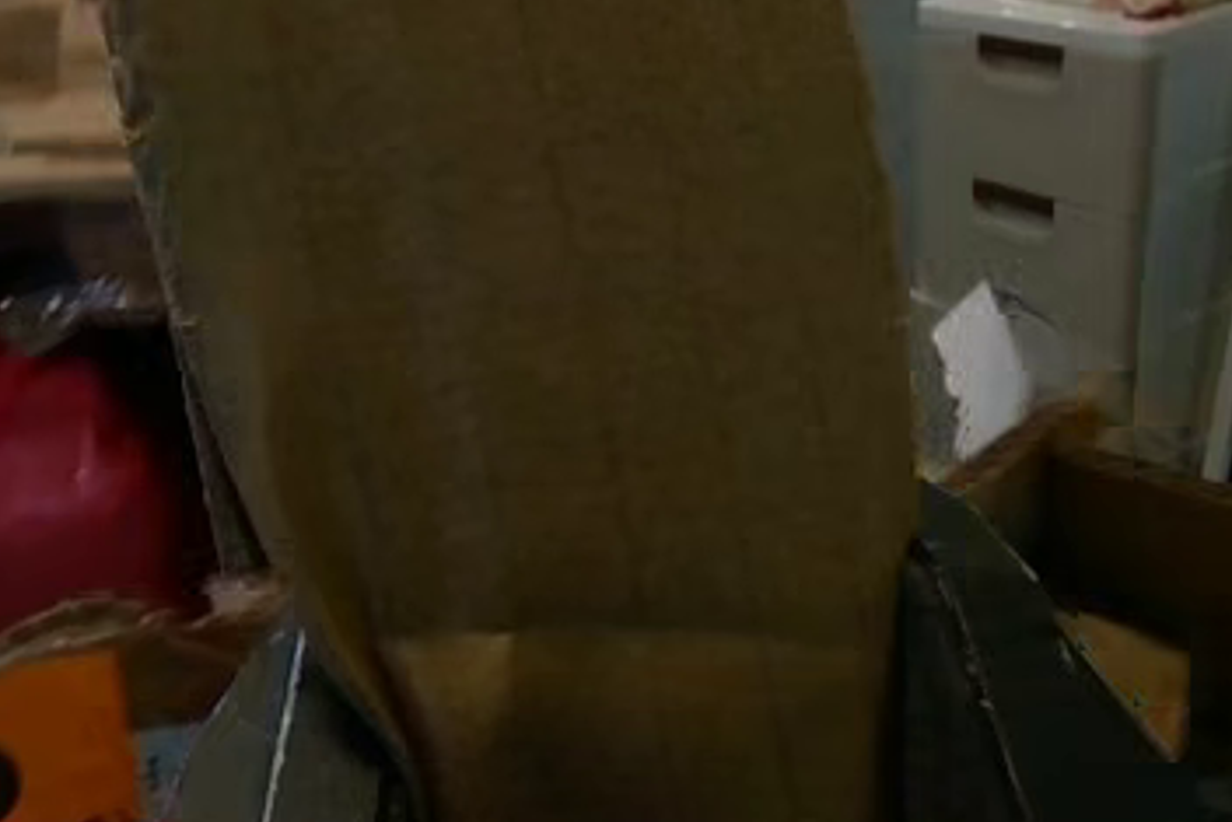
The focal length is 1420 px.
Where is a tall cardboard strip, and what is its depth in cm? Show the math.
Position in the image: (484, 176)
Edge pixels: (191, 353), (889, 222)
Size in pixels = sqrt((889 - 191)^2 + (353 - 222)^2) = 710 px
Physical size: about 4.0 cm
Distance = focal length * physical size / size in pixels = 1420 * 4.0 / 710 = 8.0 cm
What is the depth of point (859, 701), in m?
0.08
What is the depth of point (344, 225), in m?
0.07
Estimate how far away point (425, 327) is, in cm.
7.6
